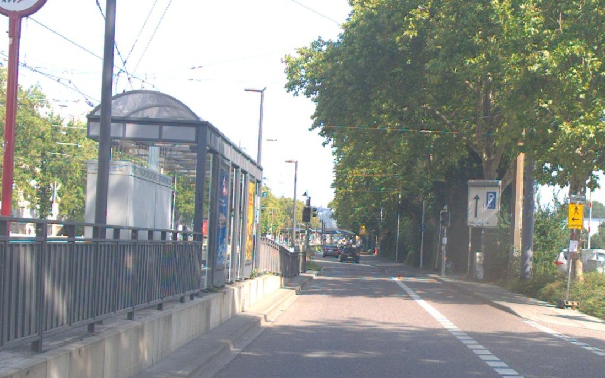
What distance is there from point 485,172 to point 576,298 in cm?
1886

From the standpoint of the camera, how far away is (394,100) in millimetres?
42629

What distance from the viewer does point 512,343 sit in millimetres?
13142

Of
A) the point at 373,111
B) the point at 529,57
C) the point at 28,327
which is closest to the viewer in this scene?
the point at 28,327

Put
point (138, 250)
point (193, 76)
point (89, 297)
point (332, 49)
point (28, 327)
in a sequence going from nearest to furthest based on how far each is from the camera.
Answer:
point (28, 327)
point (89, 297)
point (138, 250)
point (193, 76)
point (332, 49)

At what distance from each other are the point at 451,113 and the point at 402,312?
28.5 meters

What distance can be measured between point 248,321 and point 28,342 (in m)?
8.42

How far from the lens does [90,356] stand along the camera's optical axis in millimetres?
7511

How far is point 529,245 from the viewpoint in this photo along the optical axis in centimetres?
3300

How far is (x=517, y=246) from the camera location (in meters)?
34.8

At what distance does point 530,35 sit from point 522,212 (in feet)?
47.1

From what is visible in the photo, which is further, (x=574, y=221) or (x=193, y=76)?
(x=193, y=76)

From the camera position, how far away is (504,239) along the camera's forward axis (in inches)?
1436

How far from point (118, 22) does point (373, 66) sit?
1149 inches

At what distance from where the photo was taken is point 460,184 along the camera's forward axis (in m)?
47.7

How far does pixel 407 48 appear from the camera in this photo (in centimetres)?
3660

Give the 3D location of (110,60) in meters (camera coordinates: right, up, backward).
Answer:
(-1.87, 1.19, -8.99)

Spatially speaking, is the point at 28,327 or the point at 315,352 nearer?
the point at 28,327

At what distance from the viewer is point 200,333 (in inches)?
504

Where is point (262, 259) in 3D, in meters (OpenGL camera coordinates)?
(-1.03, -1.72, -22.83)

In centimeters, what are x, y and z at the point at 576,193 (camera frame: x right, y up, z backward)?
(729, -10, -2328)

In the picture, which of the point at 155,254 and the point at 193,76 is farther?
the point at 193,76

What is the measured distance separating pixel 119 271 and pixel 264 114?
47.5 feet
